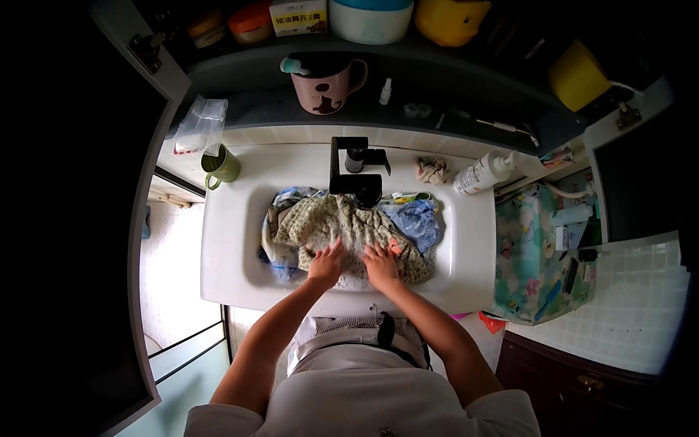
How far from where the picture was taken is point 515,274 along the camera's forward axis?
730 millimetres

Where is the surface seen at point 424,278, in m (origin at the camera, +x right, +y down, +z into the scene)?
(0.201, 0.179, 0.612)

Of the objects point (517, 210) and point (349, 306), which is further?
point (517, 210)

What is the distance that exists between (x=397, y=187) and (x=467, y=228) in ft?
0.798

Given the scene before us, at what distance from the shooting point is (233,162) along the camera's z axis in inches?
20.87

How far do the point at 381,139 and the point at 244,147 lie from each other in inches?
15.35

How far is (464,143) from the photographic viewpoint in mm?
526

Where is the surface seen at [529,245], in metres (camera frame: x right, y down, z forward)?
(0.682, 0.115, 0.677)

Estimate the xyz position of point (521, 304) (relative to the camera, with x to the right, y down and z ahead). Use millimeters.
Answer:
(661, 350, 659)

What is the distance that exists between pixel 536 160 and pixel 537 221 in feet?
1.026

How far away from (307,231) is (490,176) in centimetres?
49.3

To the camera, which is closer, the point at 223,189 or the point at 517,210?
the point at 223,189

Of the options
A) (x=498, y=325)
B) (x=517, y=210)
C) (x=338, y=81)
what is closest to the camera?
(x=338, y=81)

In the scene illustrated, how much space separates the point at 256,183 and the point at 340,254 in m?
0.313

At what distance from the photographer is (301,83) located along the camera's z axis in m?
0.273

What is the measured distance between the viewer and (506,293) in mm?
773

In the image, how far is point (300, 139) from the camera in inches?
22.94

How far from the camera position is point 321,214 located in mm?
619

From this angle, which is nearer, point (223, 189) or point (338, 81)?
point (338, 81)

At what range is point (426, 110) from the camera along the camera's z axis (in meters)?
0.347

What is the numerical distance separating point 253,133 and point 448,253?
659 mm

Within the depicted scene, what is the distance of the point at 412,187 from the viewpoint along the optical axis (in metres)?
0.609

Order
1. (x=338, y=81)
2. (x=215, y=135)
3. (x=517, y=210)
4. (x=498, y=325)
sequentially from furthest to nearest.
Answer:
(x=498, y=325) > (x=517, y=210) > (x=215, y=135) > (x=338, y=81)
